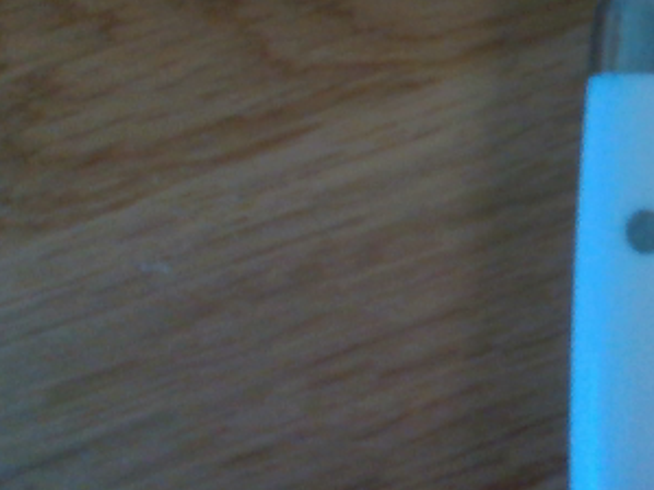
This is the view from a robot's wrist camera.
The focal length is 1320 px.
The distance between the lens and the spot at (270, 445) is 174 mm.
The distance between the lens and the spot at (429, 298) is 173 mm.
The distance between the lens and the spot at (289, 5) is 176 mm.
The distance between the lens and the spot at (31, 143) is 179 mm.
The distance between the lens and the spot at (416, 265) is 173 mm.
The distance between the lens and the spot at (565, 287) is 171 mm.
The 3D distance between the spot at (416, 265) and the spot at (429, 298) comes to 5 mm.
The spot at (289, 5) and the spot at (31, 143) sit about 38 mm from each other.
